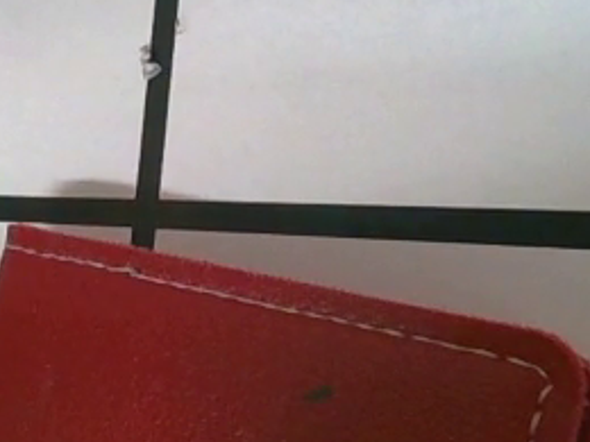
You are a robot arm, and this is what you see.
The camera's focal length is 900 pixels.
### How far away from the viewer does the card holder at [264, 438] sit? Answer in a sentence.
The distance from the camera to the card holder at [264, 438] is 9.9 cm.

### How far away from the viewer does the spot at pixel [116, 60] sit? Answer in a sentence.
The distance from the camera to the spot at pixel [116, 60] is 12.7 cm.

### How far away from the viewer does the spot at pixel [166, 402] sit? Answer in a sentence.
The distance from the camera to the spot at pixel [166, 402] is 10.5 cm.

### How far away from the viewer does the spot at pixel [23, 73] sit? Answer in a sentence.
The distance from the camera to the spot at pixel [23, 73] is 13.5 cm.

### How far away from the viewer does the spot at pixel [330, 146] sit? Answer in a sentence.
The distance from the camera to the spot at pixel [330, 146] is 11.1 cm.

